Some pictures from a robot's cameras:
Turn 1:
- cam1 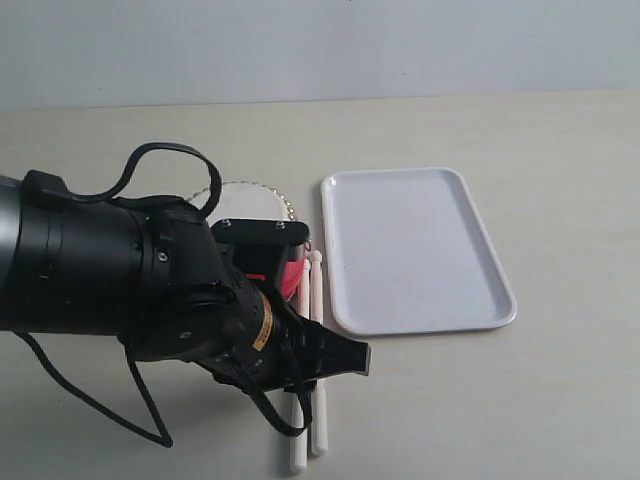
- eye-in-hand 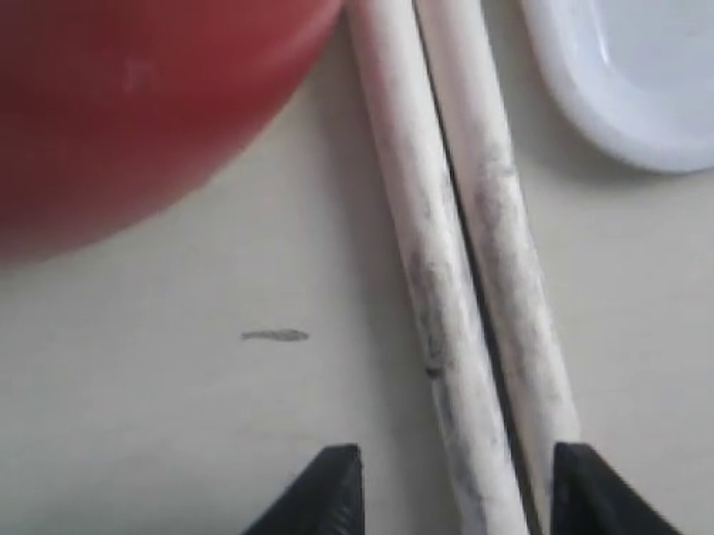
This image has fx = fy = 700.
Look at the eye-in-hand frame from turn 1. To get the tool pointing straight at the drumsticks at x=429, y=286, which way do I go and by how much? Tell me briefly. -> Just 6 mm to the left and 25 mm up.
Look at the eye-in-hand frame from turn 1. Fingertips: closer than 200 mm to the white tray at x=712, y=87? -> Yes
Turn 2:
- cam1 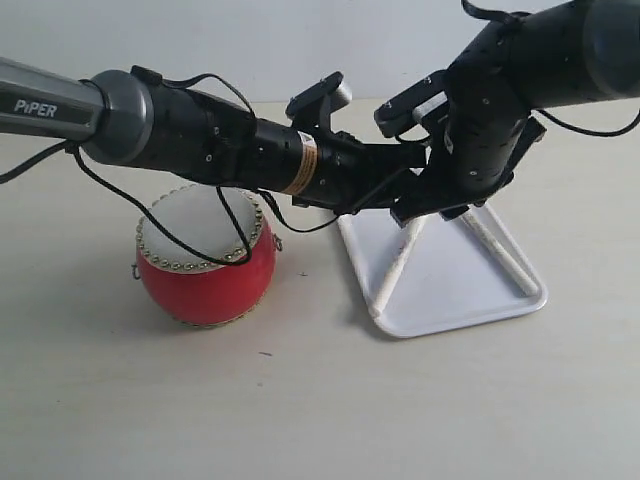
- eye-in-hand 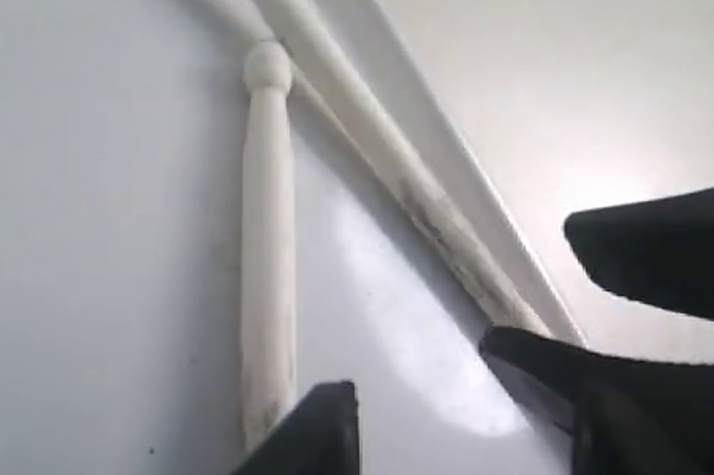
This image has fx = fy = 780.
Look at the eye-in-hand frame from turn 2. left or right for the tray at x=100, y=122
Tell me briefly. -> Going by the photo, left.
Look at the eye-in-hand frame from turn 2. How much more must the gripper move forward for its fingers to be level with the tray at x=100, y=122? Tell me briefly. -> Around 94 mm to go.
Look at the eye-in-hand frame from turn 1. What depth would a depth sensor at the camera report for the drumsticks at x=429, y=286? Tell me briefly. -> 148 mm from the camera.
